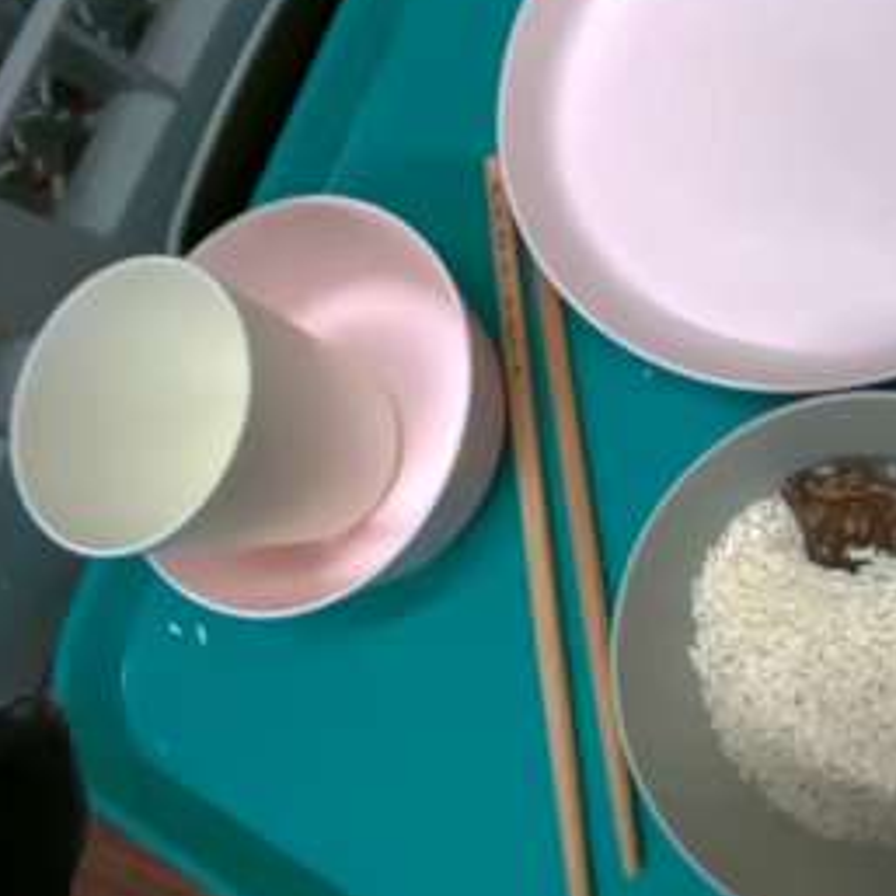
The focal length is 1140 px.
[request] Quick one: is the white cup near column 203, row 437 under 10 cm wide? Answer yes or no.
[reply] Yes.
[request] Depth comparison between the pale pink bowl near column 322, row 259 and the brown food scrap near column 880, row 507: which is farther?
[reply] pale pink bowl
[request] Work out how long the white cup near column 203, row 437 is. Report lengths in centimetres.
[reply] 9.6
